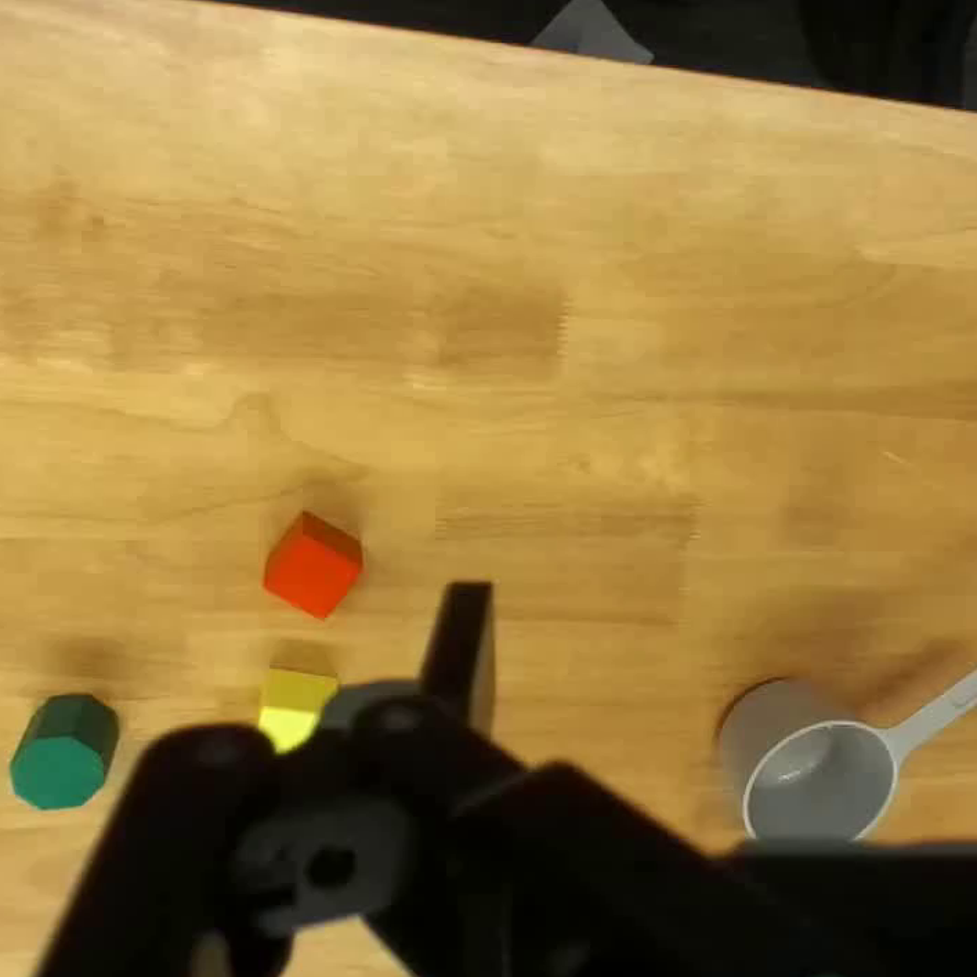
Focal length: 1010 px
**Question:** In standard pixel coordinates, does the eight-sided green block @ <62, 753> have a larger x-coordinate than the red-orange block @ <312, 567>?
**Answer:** No.

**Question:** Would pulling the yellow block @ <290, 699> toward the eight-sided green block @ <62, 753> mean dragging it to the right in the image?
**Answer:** No.

